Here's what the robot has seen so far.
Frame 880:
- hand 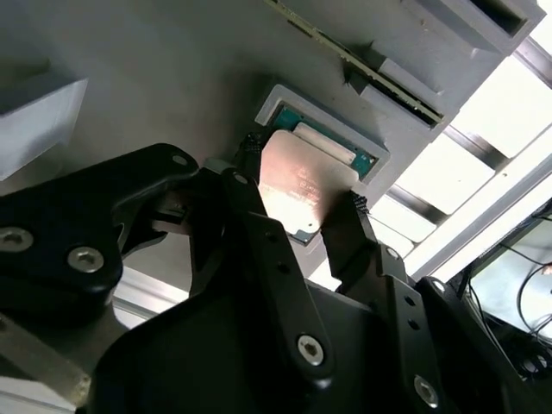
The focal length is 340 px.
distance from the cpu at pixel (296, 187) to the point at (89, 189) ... 9 cm
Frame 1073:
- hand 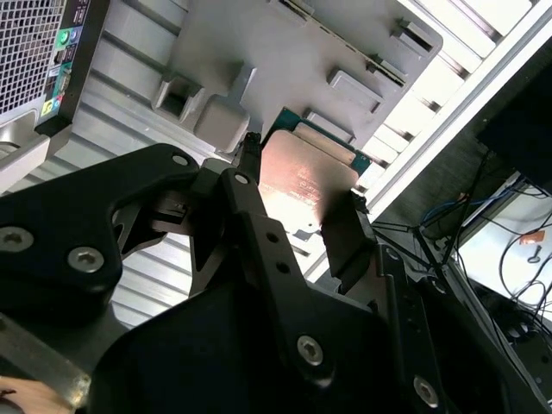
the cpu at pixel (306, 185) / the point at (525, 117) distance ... 127 cm
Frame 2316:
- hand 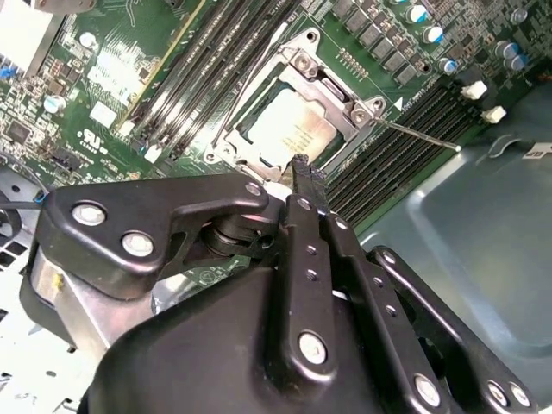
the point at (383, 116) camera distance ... 21 cm
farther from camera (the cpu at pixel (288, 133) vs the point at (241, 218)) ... The cpu at pixel (288, 133)
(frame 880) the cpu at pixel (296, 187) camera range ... 15 cm
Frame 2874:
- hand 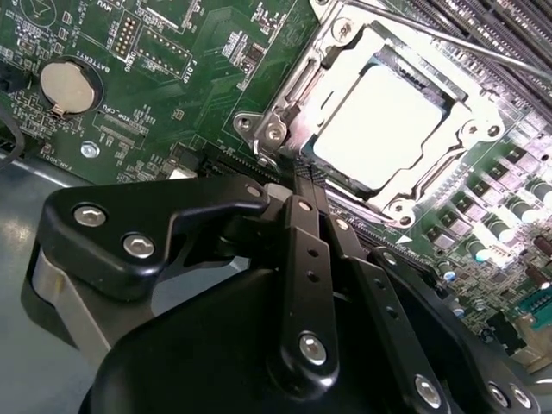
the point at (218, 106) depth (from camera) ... 14 cm
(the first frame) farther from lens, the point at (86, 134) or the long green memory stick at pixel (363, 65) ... The point at (86, 134)
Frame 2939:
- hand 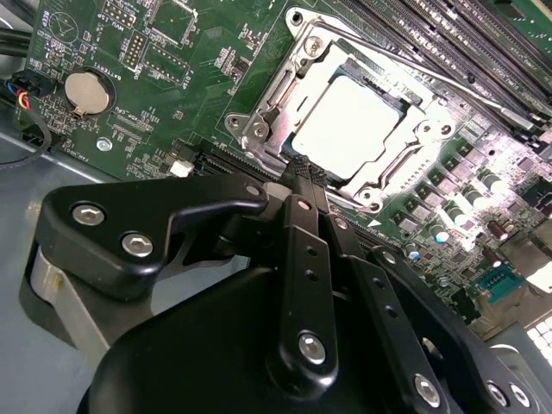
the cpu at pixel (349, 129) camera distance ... 17 cm
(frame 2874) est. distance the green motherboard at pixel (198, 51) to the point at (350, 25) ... 6 cm
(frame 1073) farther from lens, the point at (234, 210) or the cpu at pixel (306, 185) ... The cpu at pixel (306, 185)
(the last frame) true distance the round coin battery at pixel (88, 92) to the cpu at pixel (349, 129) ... 12 cm
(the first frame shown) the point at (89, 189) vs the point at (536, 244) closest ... The point at (89, 189)
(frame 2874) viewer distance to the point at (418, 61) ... 13 cm
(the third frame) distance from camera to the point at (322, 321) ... 7 cm
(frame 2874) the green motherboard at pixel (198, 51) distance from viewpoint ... 13 cm
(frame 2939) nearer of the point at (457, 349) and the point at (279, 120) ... The point at (457, 349)
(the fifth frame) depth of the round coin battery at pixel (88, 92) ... 16 cm
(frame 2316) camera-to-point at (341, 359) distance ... 7 cm
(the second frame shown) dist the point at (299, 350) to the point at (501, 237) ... 155 cm
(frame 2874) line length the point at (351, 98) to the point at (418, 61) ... 3 cm
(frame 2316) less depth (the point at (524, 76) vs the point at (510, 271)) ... The point at (510, 271)
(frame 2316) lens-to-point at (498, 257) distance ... 16 cm
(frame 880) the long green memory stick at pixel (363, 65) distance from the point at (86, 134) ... 12 cm
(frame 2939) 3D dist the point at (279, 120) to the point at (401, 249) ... 12 cm
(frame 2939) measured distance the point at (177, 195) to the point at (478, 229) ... 19 cm
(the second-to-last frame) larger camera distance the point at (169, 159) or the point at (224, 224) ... The point at (169, 159)
